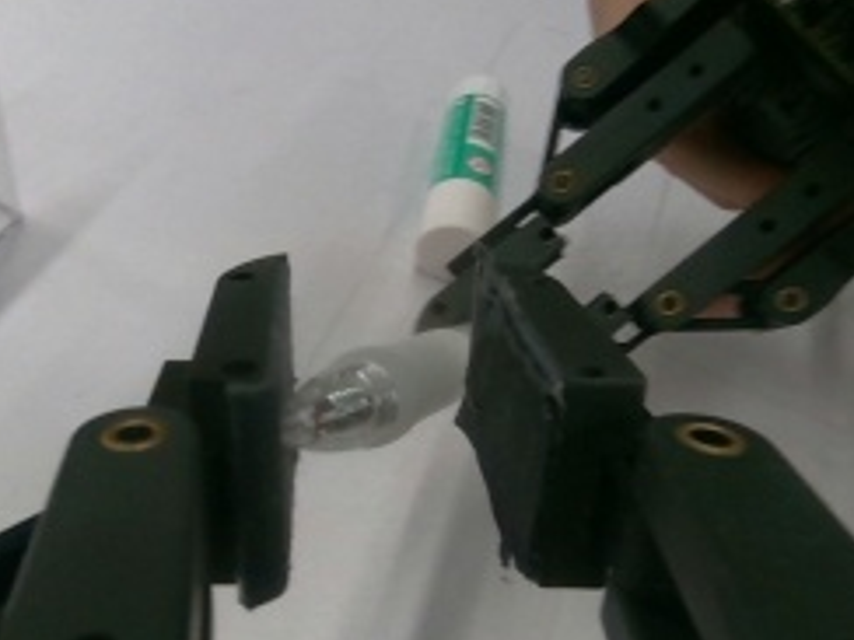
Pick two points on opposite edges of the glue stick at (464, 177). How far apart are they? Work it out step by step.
Actual size ~ 2.1 cm
Opposite edges: (435, 172), (493, 183)
Size in the image = sqrt((493 - 435)**2 + (183 - 172)**2) = 59 px
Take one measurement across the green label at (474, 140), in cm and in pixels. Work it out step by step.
Actual size ~ 2.2 cm
Opposite edges: (441, 134), (500, 145)
Size in the image = sqrt((500 - 441)**2 + (145 - 134)**2) = 60 px
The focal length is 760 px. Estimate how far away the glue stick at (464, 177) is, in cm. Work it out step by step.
Distance from the camera = focal length * actual size / size in the image = 760 * 2.1 / 59 = 27.1 cm
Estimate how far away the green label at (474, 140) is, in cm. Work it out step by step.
Distance from the camera = focal length * actual size / size in the image = 760 * 2.2 / 60 = 27.9 cm
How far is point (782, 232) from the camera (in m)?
0.150
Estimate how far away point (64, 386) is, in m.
0.220
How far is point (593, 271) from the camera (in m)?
0.284
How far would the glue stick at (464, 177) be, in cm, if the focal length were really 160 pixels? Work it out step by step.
Distance from the camera = focal length * actual size / size in the image = 160 * 2.1 / 59 = 5.7 cm
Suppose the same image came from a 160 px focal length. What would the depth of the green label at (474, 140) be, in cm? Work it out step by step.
Distance from the camera = focal length * actual size / size in the image = 160 * 2.2 / 60 = 5.9 cm
